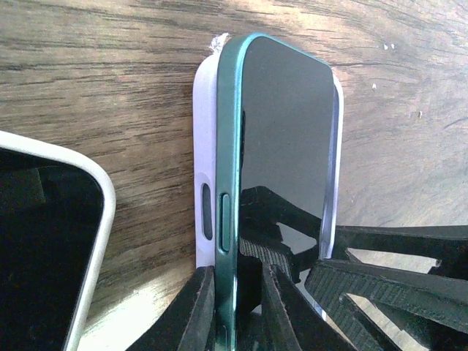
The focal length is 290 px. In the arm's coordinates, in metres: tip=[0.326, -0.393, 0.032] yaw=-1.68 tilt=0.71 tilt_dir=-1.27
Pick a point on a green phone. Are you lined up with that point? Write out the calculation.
Green phone: at (278, 129)
Spot straight below the gripper: (238, 282)
Error right in the image ≈ 0.019 m
Error up in the image ≈ 0.049 m
Image right, in the arm's axes = (cos(yaw), sin(yaw)) = (cos(-1.68), sin(-1.68)) = (-0.109, -0.994)
Image up, in the arm's axes = (-sin(yaw), cos(yaw)) = (0.994, -0.109)
Move = error right * image right + error up * image up = 0.019 * (-0.109, -0.994) + 0.049 * (0.994, -0.109) = (0.047, -0.024) m
Goal = tip + move = (0.326, -0.393) + (0.047, -0.024) = (0.373, -0.417) m
Length of the move = sqrt(0.047^2 + (-0.024)^2) = 0.053 m
Lined up (within 0.02 m)? 0.053 >= 0.02, so no
